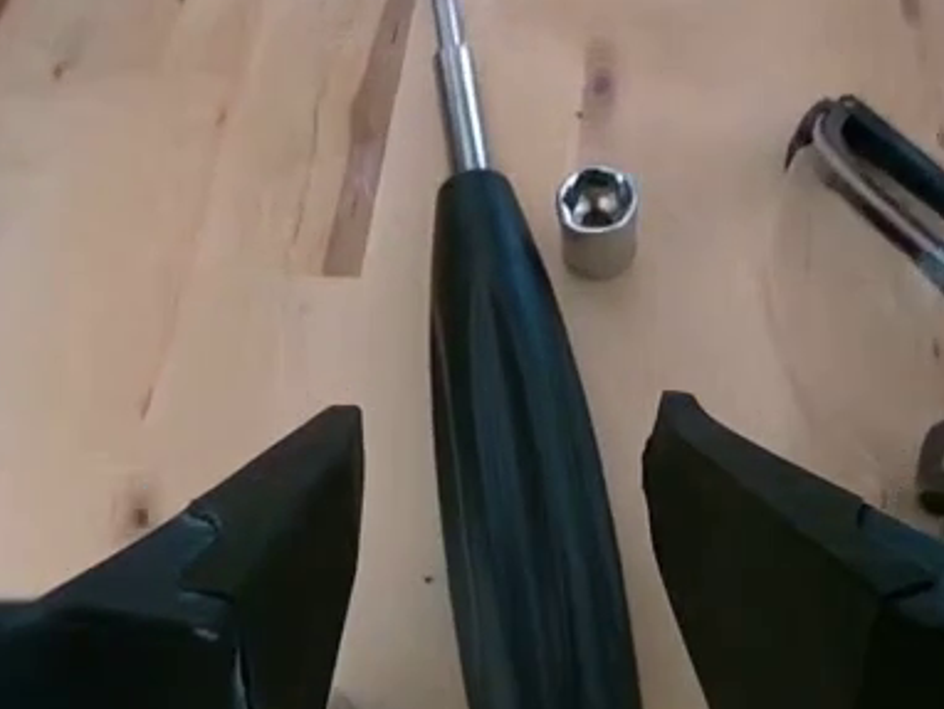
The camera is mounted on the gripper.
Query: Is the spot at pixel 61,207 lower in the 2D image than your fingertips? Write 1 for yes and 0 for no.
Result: 0
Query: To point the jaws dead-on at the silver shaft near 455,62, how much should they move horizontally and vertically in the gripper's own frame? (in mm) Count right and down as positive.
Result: [-5, -45]
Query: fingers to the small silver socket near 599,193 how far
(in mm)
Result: 71
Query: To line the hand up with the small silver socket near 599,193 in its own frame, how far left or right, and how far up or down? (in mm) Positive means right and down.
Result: [23, -22]
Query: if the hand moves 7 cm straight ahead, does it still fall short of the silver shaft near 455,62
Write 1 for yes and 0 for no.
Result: 1
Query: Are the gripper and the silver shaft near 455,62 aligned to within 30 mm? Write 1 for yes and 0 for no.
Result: 0
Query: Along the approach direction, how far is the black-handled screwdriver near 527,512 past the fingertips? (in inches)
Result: 0.6
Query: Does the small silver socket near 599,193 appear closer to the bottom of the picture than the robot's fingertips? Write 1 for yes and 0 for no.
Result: 0
